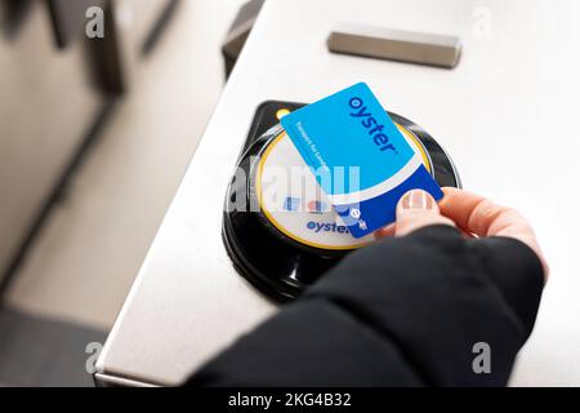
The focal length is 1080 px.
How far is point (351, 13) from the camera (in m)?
0.72
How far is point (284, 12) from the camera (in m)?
0.72
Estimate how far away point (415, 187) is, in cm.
56.5
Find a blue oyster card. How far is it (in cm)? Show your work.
Pixel: (357, 156)
Edges: (315, 102), (396, 205)
Size in pixels = √((396 − 315)² + (205 − 102)²) = 131 px
Physical size ≈ 6.9 cm
Depth = focal length × physical size / size in pixels = 1080 × 6.9 / 131 = 56.9 cm
